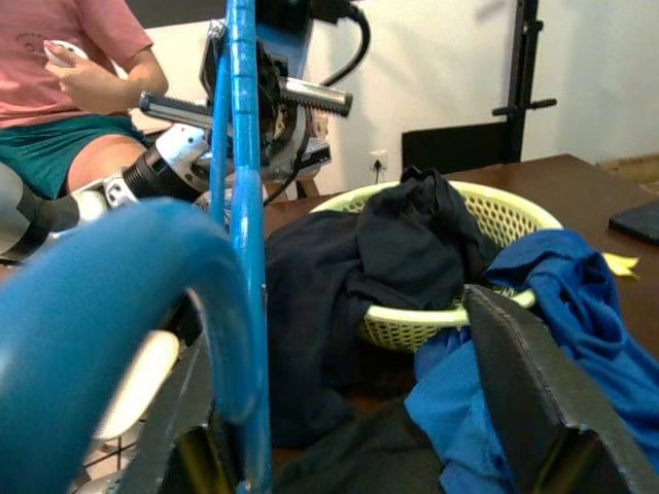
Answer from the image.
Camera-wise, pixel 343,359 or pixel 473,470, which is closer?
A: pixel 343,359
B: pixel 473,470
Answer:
B: pixel 473,470
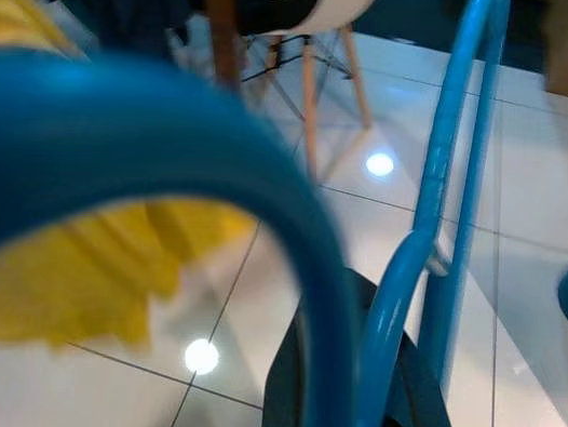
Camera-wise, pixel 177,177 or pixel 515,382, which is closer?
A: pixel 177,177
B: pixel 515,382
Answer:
A: pixel 177,177
